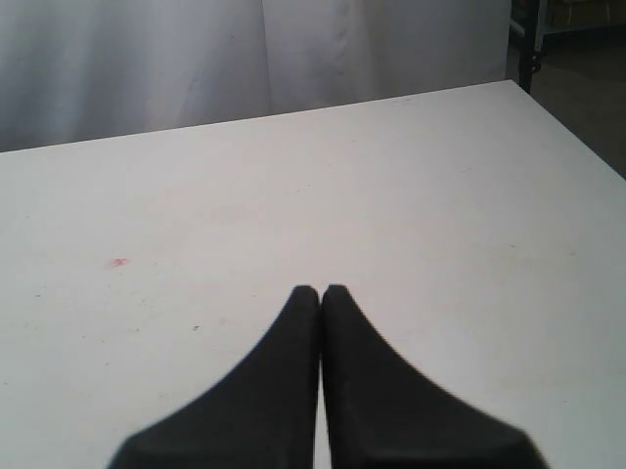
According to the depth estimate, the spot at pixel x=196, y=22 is 75.4 cm from the camera.
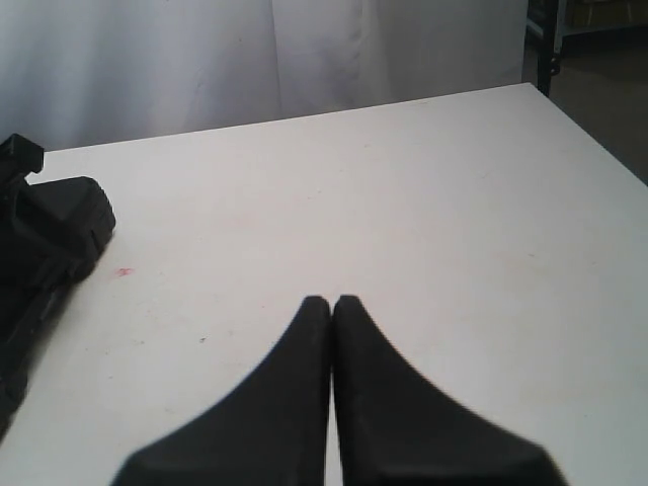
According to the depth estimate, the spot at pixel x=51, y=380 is 35.4 cm from the camera.
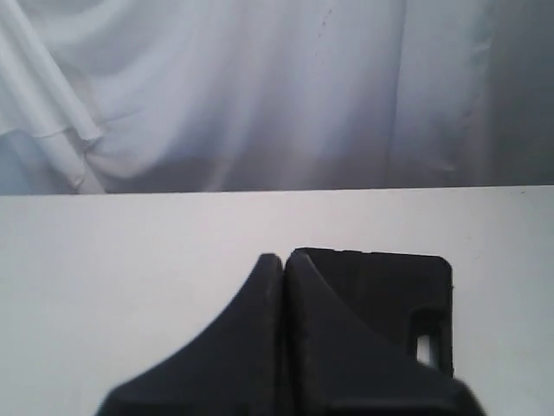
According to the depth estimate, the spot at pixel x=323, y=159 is 92.2 cm from the camera.
